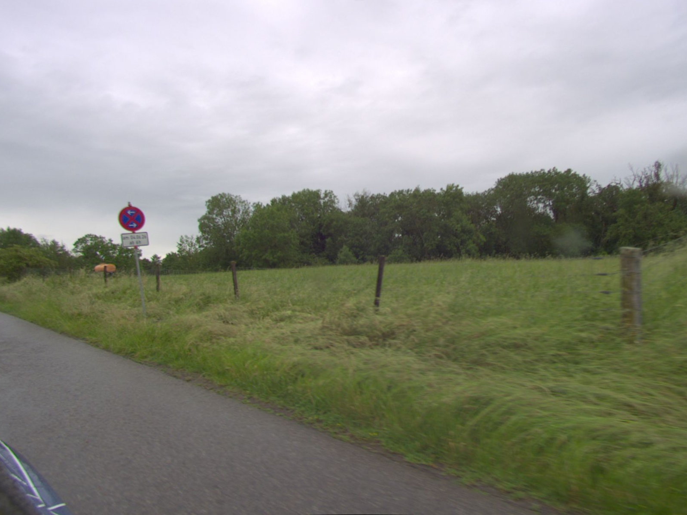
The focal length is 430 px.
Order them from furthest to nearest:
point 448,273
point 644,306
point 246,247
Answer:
point 246,247 → point 448,273 → point 644,306

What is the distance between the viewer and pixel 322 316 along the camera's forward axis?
25.7ft

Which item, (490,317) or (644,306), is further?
(490,317)

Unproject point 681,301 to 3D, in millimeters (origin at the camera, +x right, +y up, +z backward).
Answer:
(4274, -544, -5243)

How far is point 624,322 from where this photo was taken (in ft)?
15.5

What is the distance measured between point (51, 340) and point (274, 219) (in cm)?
6663

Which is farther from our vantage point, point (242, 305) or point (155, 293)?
point (155, 293)

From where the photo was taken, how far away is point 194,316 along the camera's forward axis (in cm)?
955

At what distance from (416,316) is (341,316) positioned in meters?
1.54

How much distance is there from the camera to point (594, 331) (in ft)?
15.9

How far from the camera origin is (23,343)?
892cm

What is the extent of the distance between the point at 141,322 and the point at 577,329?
7820 mm

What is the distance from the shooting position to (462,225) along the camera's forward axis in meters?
79.1

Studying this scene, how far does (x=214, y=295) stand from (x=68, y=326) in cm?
341

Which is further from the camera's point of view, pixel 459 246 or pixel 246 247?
pixel 459 246

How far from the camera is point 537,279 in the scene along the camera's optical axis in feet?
32.3

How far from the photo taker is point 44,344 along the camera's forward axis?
8.83 meters

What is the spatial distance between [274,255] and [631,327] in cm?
7142

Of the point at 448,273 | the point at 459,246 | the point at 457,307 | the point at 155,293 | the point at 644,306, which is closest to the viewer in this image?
the point at 644,306

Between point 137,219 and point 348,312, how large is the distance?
6.25 metres

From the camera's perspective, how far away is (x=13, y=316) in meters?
14.5

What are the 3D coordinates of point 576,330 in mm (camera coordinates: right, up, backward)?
(2759, -840, -4949)

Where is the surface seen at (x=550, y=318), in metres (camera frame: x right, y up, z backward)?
(2.49, -0.72, -5.05)
